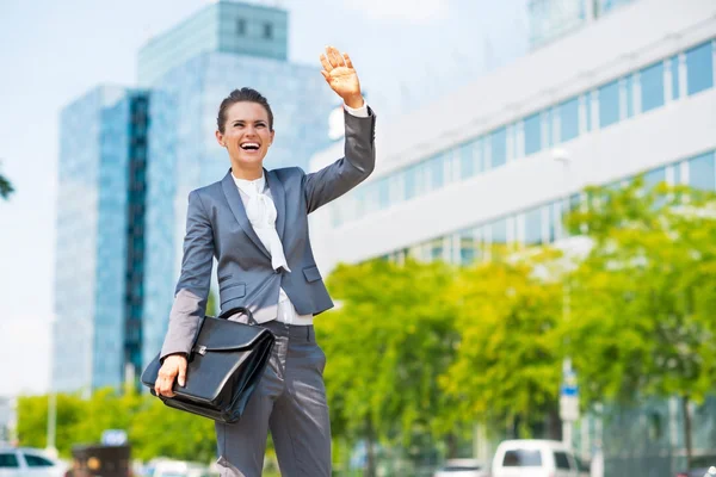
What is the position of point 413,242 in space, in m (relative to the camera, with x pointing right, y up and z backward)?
(2.08, -0.16, -49.88)

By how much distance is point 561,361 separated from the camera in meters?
30.2

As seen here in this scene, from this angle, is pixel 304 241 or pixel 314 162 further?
pixel 314 162

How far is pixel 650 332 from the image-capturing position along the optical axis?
26922 millimetres

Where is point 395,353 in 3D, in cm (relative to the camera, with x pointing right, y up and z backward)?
(104, -318, -3678)

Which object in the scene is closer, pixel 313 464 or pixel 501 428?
pixel 313 464

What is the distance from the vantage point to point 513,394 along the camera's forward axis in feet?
104

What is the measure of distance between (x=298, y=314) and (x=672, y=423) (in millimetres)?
31928

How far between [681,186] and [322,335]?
14.7 meters

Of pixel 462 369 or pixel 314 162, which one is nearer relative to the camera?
pixel 462 369

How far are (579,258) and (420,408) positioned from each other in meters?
8.93

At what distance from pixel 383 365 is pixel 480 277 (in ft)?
14.9

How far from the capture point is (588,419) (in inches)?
1501

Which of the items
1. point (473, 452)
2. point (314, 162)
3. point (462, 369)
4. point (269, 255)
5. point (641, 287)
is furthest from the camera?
point (314, 162)

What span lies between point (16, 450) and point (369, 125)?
29096 millimetres

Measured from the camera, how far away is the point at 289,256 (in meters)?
4.55

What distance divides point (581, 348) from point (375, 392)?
10269 millimetres

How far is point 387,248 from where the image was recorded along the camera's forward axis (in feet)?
170

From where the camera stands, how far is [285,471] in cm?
456

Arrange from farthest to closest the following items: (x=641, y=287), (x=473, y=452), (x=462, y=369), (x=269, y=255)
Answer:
(x=473, y=452), (x=462, y=369), (x=641, y=287), (x=269, y=255)

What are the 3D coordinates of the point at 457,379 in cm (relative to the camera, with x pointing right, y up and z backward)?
(246, -349, -3281)

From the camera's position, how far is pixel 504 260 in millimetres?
34156

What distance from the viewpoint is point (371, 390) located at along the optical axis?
123ft
